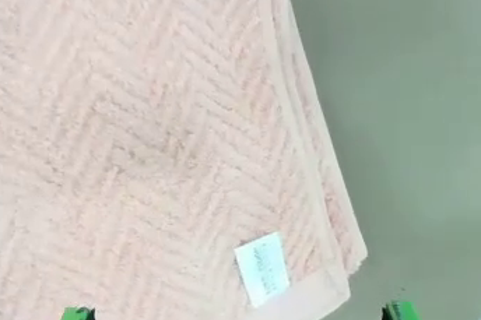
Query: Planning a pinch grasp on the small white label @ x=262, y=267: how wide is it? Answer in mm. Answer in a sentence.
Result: For the small white label @ x=262, y=267, the width is 27 millimetres.
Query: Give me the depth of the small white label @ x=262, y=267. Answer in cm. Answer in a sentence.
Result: Seen from the camera, the small white label @ x=262, y=267 lies at a depth of 27.1 centimetres.
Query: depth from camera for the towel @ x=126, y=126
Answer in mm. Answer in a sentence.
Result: Along the camera's viewing axis, the towel @ x=126, y=126 is 235 millimetres out.
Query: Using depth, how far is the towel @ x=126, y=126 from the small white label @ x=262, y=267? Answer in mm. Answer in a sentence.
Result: In the real scene, the towel @ x=126, y=126 and the small white label @ x=262, y=267 are separated by 105 millimetres, point to point.
